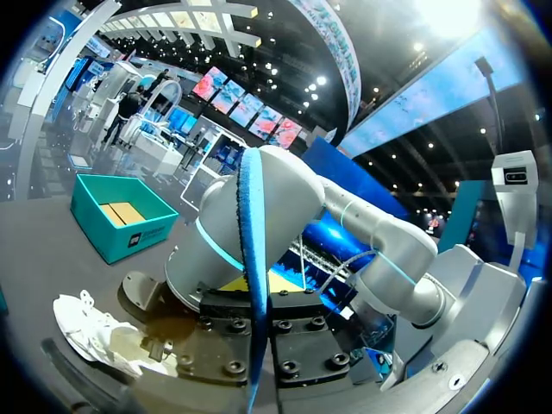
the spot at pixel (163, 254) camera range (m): 0.62
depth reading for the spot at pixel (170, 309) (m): 0.17
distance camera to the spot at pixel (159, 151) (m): 4.12
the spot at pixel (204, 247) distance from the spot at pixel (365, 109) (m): 5.66
